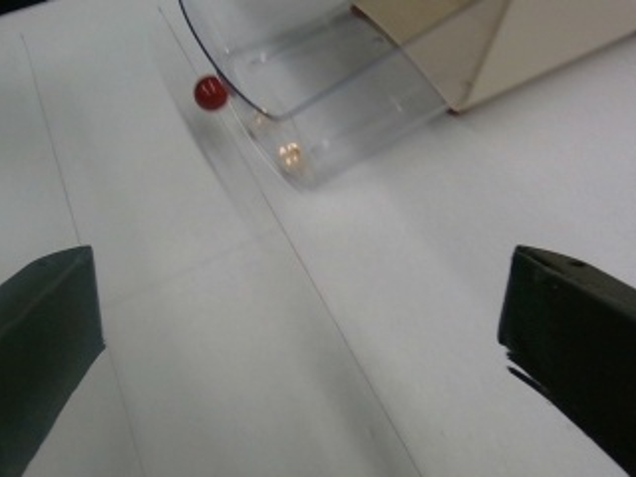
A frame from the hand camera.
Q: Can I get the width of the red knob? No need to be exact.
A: 17 mm
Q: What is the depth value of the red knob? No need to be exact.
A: 208 mm
